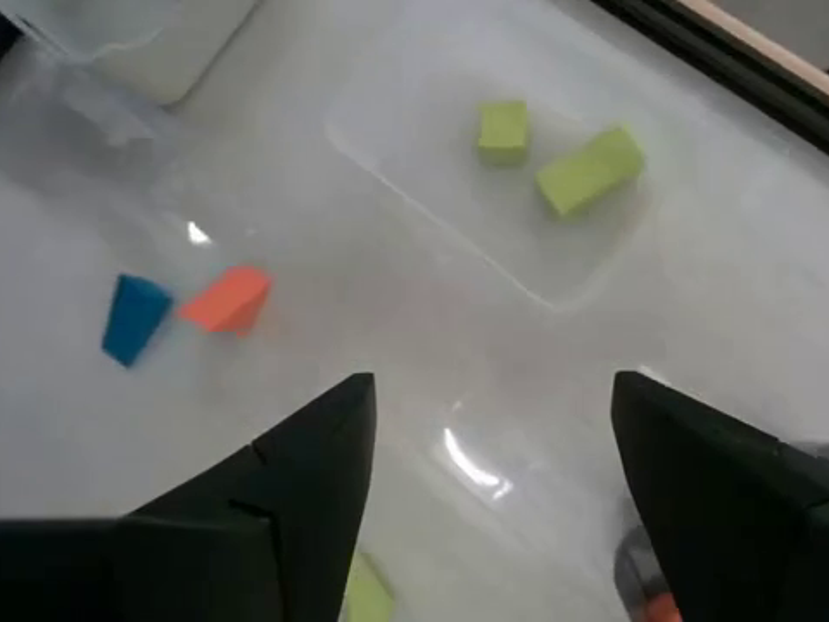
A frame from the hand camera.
Query: Assuming the block @ (140, 299) stays put, should the yellow-green brick @ (505, 132) be carried down or up in the picture to reach it?
Result: down
Query: Would a finger opening of 50mm be too small for the yellow-green brick @ (505, 132)? Reply YES or NO.
Result: NO
Query: Is the width of the block @ (140, 299) too great for fingers that open to 70mm? Reply YES or NO.
Result: NO
Query: Taking the yellow-green brick @ (505, 132) as the fixed target, in which direction, right or left, must the block @ (140, 299) travel within the frame?
Result: right
